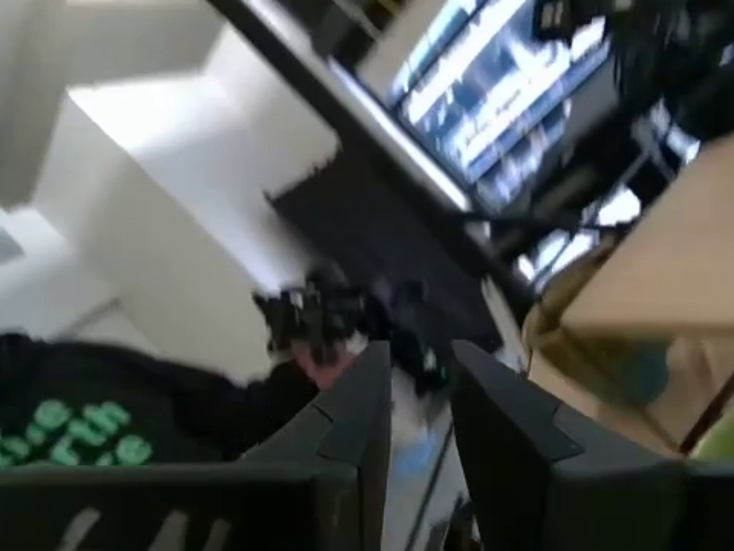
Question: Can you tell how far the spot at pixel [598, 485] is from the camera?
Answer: 2.0 inches

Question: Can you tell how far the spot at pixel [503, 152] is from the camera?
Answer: 131.6 inches

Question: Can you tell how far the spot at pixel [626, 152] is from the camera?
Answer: 38.4 inches

